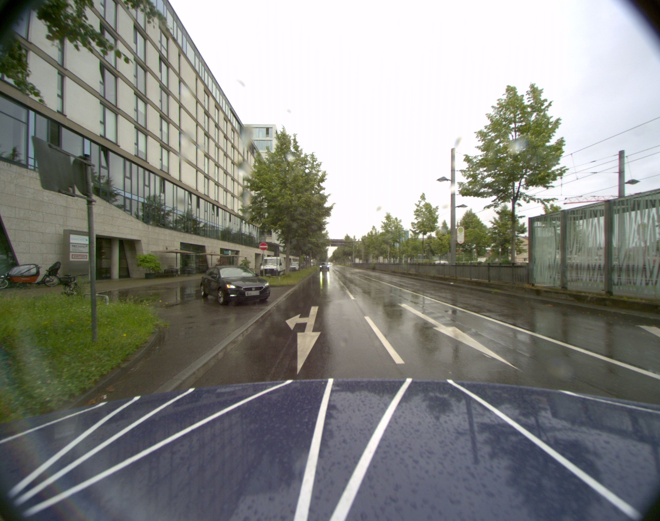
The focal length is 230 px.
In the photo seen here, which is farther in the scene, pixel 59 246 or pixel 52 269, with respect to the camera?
pixel 59 246

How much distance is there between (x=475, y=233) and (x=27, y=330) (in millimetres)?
35407

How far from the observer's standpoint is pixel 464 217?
50.6 metres

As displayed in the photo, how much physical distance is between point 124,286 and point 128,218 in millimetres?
7201

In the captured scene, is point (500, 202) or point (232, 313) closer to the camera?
point (232, 313)

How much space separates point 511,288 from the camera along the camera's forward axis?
32.1 feet

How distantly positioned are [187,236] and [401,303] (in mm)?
27208

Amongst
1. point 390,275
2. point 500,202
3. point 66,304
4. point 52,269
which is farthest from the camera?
point 390,275

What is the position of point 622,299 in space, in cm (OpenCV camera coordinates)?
(851, 106, 678)

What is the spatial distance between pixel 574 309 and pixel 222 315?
34.7 ft

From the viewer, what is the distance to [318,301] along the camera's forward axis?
961 centimetres

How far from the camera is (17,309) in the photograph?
545cm

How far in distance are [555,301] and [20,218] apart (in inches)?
978

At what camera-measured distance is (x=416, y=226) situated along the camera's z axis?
1963cm

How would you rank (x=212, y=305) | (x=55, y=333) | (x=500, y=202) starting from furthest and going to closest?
(x=500, y=202)
(x=212, y=305)
(x=55, y=333)

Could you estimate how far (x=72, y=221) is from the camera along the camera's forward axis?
14.9 m

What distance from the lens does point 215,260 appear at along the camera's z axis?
3413 centimetres

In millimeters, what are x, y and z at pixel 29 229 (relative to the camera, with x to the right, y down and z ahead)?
(-16647, -1856, 12768)

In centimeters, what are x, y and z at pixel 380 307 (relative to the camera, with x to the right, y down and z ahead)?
(175, 157, 826)

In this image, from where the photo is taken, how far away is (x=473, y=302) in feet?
40.2

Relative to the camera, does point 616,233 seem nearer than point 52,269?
Yes

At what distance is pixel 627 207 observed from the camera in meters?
6.29

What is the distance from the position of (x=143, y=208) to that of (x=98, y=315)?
66.2ft
